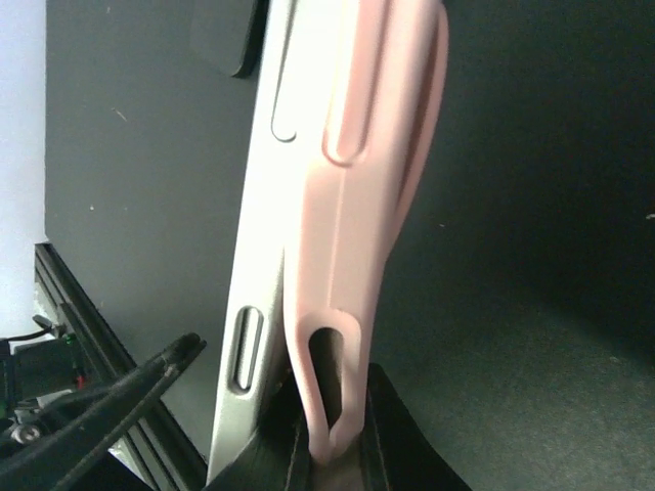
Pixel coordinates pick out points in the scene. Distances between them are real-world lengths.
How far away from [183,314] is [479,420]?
223 millimetres

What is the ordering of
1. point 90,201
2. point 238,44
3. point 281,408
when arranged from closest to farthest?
1. point 281,408
2. point 238,44
3. point 90,201

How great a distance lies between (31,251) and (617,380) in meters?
0.831

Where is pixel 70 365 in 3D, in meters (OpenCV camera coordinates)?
(-0.293, 0.138, 0.458)

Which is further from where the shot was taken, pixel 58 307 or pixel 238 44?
pixel 58 307

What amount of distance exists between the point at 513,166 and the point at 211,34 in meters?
0.194

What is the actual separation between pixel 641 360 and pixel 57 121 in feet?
2.139

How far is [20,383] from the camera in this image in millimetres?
429

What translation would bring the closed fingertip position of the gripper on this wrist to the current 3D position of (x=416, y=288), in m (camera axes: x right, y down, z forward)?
(0.032, -0.017, 0.057)

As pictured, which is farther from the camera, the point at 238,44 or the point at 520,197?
the point at 238,44

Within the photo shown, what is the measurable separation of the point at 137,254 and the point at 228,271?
0.150m

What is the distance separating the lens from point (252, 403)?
65 mm

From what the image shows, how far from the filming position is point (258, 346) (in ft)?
0.198

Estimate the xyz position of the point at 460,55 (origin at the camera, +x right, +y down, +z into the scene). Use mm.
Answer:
(46, -64, 134)

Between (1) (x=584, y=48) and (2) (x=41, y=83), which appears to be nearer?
(1) (x=584, y=48)

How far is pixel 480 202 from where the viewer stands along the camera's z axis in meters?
0.133

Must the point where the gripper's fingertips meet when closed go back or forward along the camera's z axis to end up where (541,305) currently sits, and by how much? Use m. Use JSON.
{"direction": "forward", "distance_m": 0.025}

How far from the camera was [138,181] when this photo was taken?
342 millimetres

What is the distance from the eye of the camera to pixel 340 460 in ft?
0.213

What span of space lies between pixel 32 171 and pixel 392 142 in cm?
78.6

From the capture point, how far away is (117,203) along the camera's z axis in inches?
15.14

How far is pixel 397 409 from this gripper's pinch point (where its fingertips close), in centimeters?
2.9

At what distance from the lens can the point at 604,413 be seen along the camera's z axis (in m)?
0.111

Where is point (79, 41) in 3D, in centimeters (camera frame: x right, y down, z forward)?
(-27.4, -23.1, 44.5)

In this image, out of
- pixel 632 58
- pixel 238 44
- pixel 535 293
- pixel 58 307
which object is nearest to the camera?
pixel 632 58

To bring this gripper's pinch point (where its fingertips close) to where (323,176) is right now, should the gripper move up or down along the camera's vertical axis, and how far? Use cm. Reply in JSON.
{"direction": "up", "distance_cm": 4.1}

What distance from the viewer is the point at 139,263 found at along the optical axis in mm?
351
